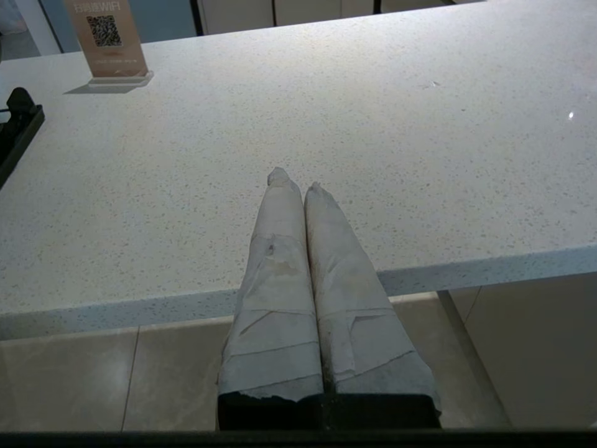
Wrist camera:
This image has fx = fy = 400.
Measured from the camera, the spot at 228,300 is 32.7 centimetres away.
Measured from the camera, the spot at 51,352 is 124.3 centimetres away.
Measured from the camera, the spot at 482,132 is 46.1 centimetres away.
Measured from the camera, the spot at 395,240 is 35.2 centimetres away.
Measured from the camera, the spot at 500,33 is 65.6 centimetres away.
